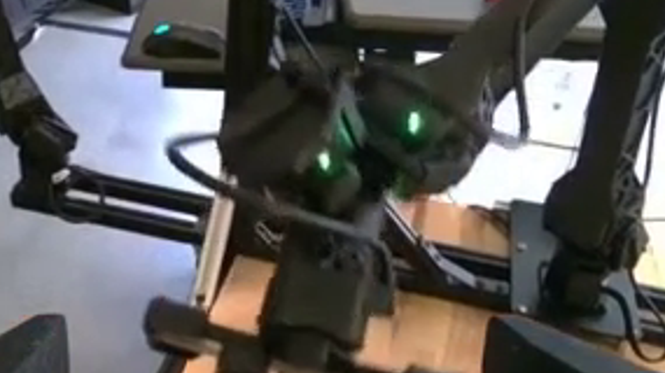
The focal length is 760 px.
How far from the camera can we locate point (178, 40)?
1.112m

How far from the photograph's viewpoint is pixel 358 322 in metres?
0.412

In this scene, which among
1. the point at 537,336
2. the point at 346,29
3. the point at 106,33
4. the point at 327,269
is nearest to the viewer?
the point at 537,336

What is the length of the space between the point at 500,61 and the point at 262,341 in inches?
9.18

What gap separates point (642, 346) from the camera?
0.811 metres

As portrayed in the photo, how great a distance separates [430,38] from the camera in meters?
1.120

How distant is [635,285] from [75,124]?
2.265 m

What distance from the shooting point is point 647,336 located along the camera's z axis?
2.685 ft

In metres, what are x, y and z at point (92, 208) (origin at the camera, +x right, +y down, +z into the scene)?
(-0.291, 0.026, 0.883)

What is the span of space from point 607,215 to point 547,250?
0.139 m

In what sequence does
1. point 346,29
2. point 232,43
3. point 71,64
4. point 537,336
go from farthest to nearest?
point 71,64 > point 346,29 > point 232,43 > point 537,336

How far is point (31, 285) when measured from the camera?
1.923m

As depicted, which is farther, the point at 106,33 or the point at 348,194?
the point at 106,33

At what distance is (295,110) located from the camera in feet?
1.371

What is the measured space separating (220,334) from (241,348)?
14mm

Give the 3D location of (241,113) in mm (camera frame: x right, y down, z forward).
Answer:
(-52, -41, 423)

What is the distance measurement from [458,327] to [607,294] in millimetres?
163

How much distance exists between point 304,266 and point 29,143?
535mm

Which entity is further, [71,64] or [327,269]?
[71,64]

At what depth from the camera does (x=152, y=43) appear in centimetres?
111.2

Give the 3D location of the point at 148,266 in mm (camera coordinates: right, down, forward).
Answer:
(-515, 224, 2054)

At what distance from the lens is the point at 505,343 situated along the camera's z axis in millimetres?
104
